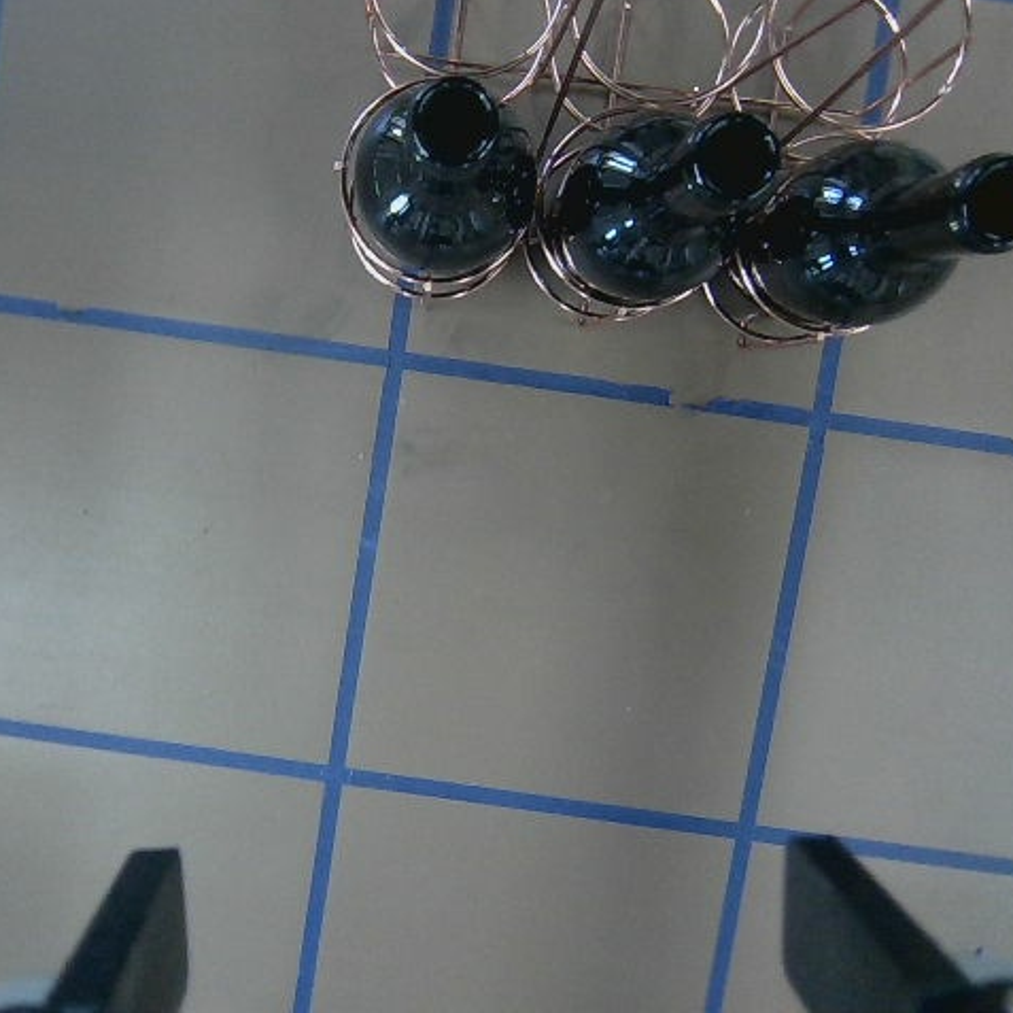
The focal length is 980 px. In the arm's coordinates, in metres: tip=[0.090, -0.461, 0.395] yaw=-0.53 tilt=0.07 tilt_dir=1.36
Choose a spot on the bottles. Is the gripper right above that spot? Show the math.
Bottles: at (655, 196)
Where the gripper would land: (443, 586)
Offset right in the image ≈ 0.074 m
Offset up in the image ≈ 0.161 m
Image right, in the arm's axes = (cos(yaw), sin(yaw)) = (cos(-0.53), sin(-0.53)) = (0.863, -0.506)
Image up, in the arm's axes = (-sin(yaw), cos(yaw)) = (0.506, 0.863)
Move = offset right × image right + offset up × image up = 0.074 × (0.863, -0.506) + 0.161 × (0.506, 0.863) = (0.145, 0.101) m
Target = tip + move = (0.090, -0.461) + (0.145, 0.101) = (0.235, -0.360) m
Length of the move = √(0.145² + 0.101²) = 0.177 m
Lined up (within 0.02 m)? 0.177 ≥ 0.02, so no
